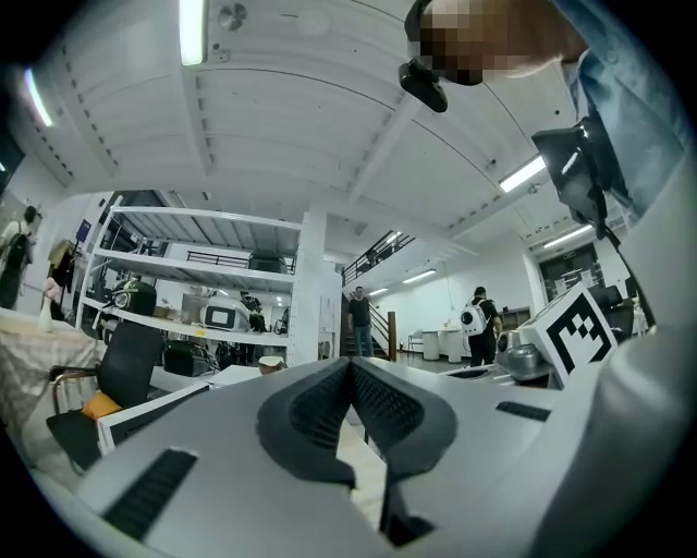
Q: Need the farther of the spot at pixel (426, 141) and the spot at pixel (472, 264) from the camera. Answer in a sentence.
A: That would be the spot at pixel (472, 264).
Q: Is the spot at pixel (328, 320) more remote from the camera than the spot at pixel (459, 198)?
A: Yes
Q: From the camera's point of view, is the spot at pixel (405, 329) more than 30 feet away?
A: No
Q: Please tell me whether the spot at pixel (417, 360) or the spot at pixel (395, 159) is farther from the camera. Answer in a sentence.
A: The spot at pixel (417, 360) lies farther out.
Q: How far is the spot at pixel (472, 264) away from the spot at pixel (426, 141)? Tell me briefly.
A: Roughly 10 feet.
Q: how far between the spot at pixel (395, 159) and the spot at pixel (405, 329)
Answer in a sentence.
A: That's roughly 15 feet.
